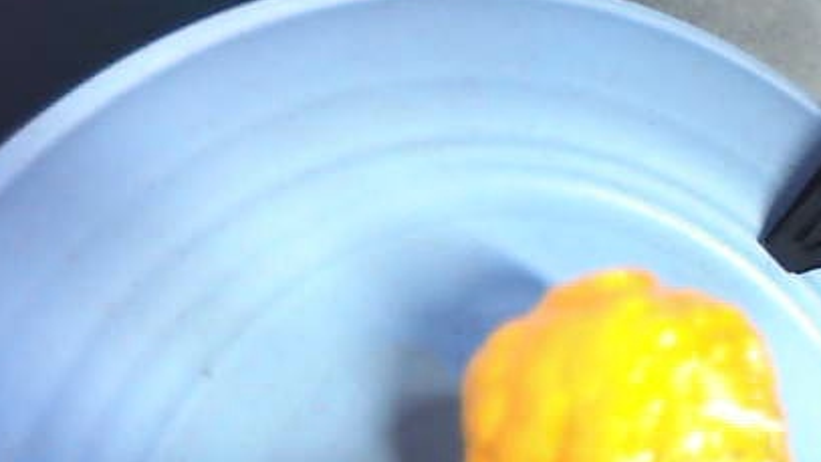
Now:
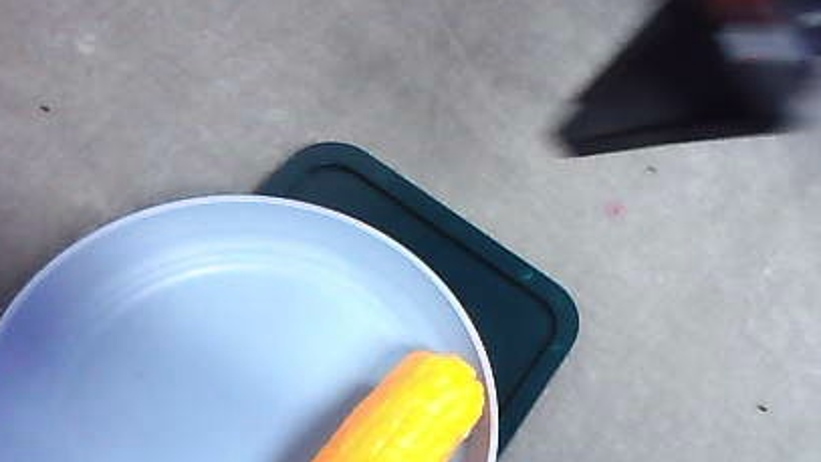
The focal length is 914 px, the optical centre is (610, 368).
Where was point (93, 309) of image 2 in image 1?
out of view
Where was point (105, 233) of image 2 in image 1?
out of view
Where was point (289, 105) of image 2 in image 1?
out of view
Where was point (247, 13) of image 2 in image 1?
out of view
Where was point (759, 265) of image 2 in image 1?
out of view
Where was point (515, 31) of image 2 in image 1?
out of view
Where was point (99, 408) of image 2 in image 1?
out of view
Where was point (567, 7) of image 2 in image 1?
out of view
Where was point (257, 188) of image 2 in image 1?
out of view
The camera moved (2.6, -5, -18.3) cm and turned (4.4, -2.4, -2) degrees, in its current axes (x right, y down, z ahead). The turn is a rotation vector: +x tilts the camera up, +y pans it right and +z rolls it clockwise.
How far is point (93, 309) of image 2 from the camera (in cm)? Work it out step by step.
Same point in image 1: out of view, so can't triangulate
Depth by eye: about 39.2 cm
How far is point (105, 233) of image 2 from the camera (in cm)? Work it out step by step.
Same point in image 1: out of view, so can't triangulate
Depth by eye: about 38.5 cm
